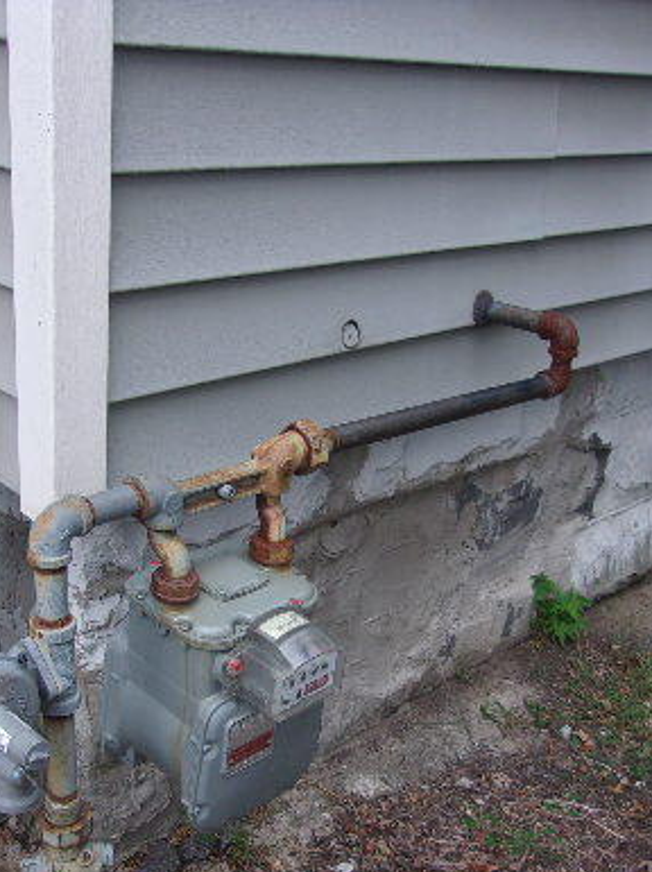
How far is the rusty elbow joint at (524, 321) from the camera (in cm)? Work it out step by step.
Edge pixels: (478, 293), (571, 381)
Real size ≈ 20.3 cm
Apparent size = √((571 − 478)² + (381 − 293)²) = 128 px
Focal length ≈ 1130 px
Depth = focal length × real size / apparent size = 1130 × 20.3 / 128 = 179.2 cm
